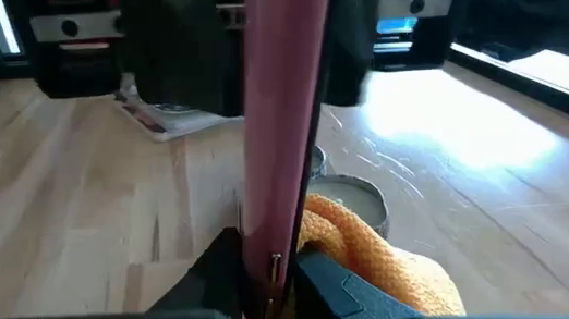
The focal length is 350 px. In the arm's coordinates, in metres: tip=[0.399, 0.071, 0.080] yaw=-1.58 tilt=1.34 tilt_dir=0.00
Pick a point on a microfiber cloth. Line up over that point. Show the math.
Microfiber cloth: pixel (406, 273)
Where the gripper would land: below the picture
Error right in the picture ~ 0.036 m
Error up in the picture ~ -0.016 m, ignoring height (the point only appears above the landing spot because of the viewpoint)
Picture right, in the arm's axes = (cos(yaw), sin(yaw)) = (cos(-1.58), sin(-1.58)) = (-0.009, -1.000)
Picture up, in the arm's axes = (-sin(yaw), cos(yaw)) = (1.000, -0.009)
Move = error right * picture right + error up * picture up = 0.036 * (-0.009, -1.000) + (-0.016) * (1.000, -0.009) = (-0.016, -0.036) m
Goal = tip + move = (0.399, 0.071) + (-0.016, -0.036) = (0.383, 0.035) m
Length of the move = sqrt((-0.016)**2 + (-0.036)**2) = 0.039 m
Lined up before moving (within 0.02 m)? 0.039 >= 0.02, so no
